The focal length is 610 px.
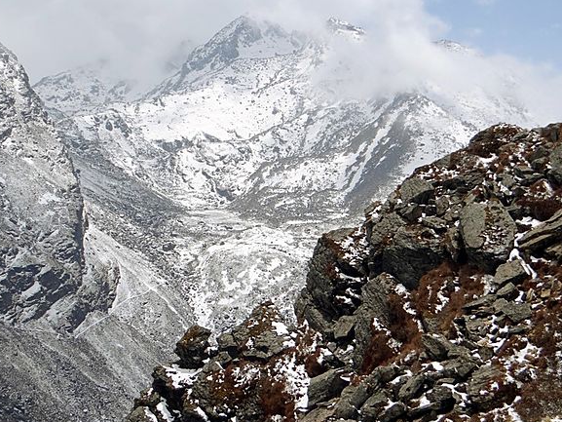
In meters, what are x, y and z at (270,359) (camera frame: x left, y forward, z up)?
(0.60, 38.07, -9.03)

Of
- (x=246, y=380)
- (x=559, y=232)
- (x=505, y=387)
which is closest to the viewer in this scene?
(x=505, y=387)

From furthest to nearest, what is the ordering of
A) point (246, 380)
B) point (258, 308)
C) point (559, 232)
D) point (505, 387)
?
1. point (258, 308)
2. point (246, 380)
3. point (559, 232)
4. point (505, 387)

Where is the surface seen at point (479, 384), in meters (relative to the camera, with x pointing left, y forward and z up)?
(-8.21, 25.04, -7.15)

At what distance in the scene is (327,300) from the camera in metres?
40.2

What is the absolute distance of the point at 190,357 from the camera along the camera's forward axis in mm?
44023

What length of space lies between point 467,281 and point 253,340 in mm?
14615

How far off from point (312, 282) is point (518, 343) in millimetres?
17791

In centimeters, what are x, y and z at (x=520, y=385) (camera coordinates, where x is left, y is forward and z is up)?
(-977, 2461, -711)

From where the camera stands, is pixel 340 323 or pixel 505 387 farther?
pixel 340 323

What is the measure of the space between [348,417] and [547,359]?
359 inches

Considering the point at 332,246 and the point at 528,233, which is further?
the point at 332,246

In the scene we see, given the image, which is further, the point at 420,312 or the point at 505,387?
the point at 420,312

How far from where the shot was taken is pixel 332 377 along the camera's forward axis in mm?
33520

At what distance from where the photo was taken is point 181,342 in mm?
44742

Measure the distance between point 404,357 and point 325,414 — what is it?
4641 mm

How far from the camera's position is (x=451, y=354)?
27655 millimetres

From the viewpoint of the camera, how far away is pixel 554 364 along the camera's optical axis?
2490cm

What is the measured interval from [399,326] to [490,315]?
5.56m

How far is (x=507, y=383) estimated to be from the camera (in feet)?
80.8

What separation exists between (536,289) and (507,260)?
8.97ft

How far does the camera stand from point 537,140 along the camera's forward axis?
39796 millimetres

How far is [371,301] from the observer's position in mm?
36387
